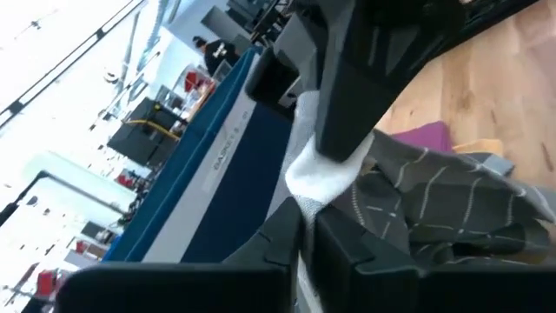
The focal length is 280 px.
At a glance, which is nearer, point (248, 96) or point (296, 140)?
point (296, 140)

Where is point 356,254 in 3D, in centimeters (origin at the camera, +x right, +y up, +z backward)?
(1.7, -2.1, -6.2)

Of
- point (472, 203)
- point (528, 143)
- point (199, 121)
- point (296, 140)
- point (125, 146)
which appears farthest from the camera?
point (125, 146)

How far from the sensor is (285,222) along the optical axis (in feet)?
0.256

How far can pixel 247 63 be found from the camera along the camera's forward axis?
0.366 m

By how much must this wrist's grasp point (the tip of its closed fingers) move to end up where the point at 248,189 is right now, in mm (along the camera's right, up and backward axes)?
(-44, -13, -185)

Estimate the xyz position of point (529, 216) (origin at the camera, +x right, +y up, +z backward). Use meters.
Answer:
(0.185, -0.042, -0.206)

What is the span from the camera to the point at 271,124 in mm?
355

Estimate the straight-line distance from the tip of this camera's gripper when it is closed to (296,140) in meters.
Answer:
0.027

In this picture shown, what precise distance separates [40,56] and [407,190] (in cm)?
372.7

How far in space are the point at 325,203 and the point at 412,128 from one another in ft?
1.301

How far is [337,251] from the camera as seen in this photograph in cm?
6.9

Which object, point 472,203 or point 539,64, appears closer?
point 472,203

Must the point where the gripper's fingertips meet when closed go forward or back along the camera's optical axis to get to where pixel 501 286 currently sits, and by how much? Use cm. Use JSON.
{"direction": "back", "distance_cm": 7.5}

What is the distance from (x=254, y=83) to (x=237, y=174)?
0.120 metres

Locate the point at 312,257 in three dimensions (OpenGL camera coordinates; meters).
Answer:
(0.011, -0.032, -0.092)

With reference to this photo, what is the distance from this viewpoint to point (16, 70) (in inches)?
104.29

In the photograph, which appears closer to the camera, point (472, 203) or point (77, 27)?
point (472, 203)

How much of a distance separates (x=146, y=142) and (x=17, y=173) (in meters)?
1.458

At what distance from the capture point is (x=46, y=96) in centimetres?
280.1

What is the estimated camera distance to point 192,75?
428.2cm

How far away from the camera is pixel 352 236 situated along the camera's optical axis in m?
0.070

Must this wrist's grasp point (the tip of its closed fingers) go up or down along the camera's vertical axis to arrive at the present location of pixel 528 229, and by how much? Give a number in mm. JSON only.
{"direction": "down", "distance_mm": 34}

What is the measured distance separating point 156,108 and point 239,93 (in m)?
2.406

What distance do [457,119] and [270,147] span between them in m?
0.256

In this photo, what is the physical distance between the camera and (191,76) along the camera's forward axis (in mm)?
4279

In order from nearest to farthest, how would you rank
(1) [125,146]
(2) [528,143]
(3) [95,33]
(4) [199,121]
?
(2) [528,143]
(4) [199,121]
(1) [125,146]
(3) [95,33]
